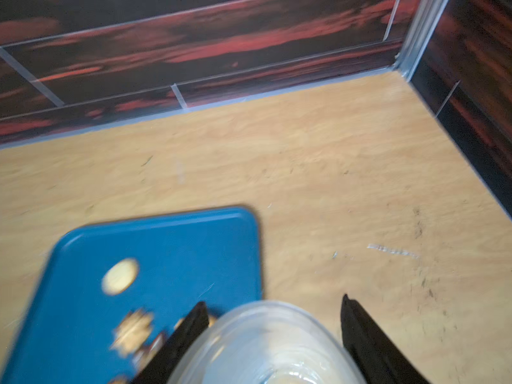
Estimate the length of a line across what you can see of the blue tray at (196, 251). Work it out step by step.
Real size ~ 30.9 cm
Edge pixels: (27, 313), (261, 284)
Size in pixels = sqrt((261 - 27)**2 + (313 - 284)**2) = 236 px
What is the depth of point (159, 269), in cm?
30.0
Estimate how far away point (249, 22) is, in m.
0.370
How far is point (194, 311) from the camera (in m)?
0.087
